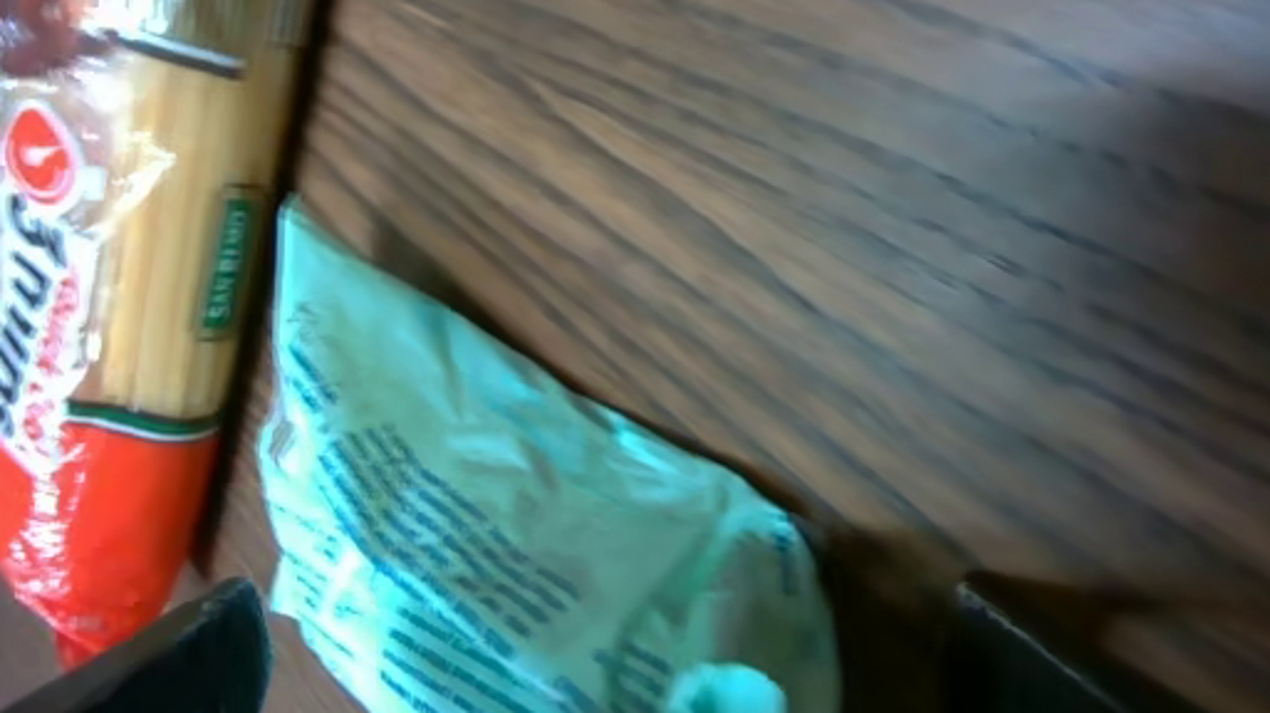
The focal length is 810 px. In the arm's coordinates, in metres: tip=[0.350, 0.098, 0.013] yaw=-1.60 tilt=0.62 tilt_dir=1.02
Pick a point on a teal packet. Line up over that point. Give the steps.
Teal packet: pixel (535, 558)
Where the gripper would land: (600, 625)
Offset right in the image ≈ -0.010 m
Offset up in the image ≈ 0.006 m
Image right, in the arm's axes = (cos(yaw), sin(yaw)) = (cos(-1.60), sin(-1.60)) = (-0.029, -1.000)
Image up, in the arm's axes = (-sin(yaw), cos(yaw)) = (1.000, -0.029)
Move = offset right × image right + offset up × image up = -0.010 × (-0.029, -1.000) + 0.006 × (1.000, -0.029) = (0.006, 0.010) m
New position = tip + move = (0.350, 0.098) + (0.006, 0.010) = (0.356, 0.108) m
Distance to move = √(0.006² + 0.010²) = 0.012 m
Lined up before the move (within 0.02 m)? 0.012 < 0.02, so yes
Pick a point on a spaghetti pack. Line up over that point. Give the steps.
Spaghetti pack: pixel (112, 261)
Where the gripper would land: (600, 625)
Offset right in the image ≈ -0.110 m
Offset up in the image ≈ 0.040 m
Image right, in the arm's axes = (cos(yaw), sin(yaw)) = (cos(-1.60), sin(-1.60)) = (-0.029, -1.000)
Image up, in the arm's axes = (-sin(yaw), cos(yaw)) = (1.000, -0.029)
Move = offset right × image right + offset up × image up = -0.110 × (-0.029, -1.000) + 0.040 × (1.000, -0.029) = (0.043, 0.109) m
New position = tip + move = (0.350, 0.098) + (0.043, 0.109) = (0.393, 0.207) m
Distance to move = √(0.043² + 0.109²) = 0.117 m
Lined up before the move (within 0.02 m)? 0.117 ≥ 0.02, so no
